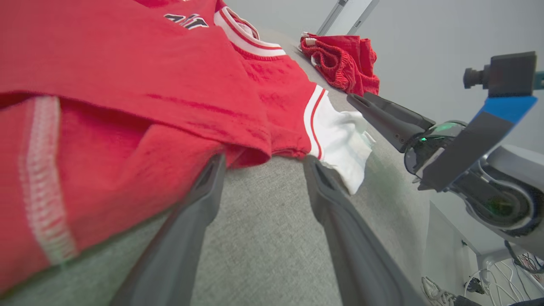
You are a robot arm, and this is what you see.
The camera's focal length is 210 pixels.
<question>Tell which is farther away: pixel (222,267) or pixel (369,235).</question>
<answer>pixel (222,267)</answer>
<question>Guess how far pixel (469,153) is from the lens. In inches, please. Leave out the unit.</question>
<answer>5.6</answer>
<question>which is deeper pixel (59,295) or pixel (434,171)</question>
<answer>pixel (434,171)</answer>
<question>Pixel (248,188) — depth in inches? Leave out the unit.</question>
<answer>5.1</answer>
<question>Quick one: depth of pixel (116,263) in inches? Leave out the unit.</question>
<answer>2.9</answer>
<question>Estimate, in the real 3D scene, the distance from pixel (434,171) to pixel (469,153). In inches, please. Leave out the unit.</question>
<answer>1.0</answer>
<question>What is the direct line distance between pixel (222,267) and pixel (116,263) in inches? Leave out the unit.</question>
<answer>1.6</answer>
